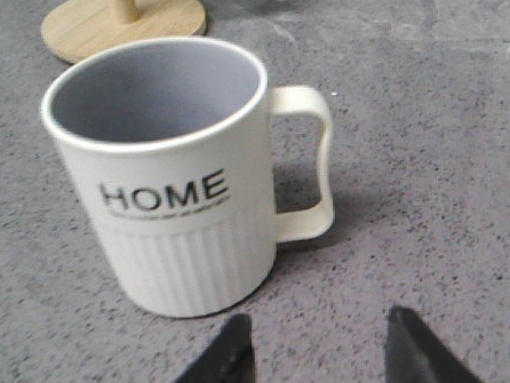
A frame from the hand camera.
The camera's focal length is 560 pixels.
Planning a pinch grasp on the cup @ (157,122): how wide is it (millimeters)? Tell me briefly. The estimated width of the cup @ (157,122) is 103mm.
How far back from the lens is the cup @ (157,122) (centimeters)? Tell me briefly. The depth of the cup @ (157,122) is 26.1cm.
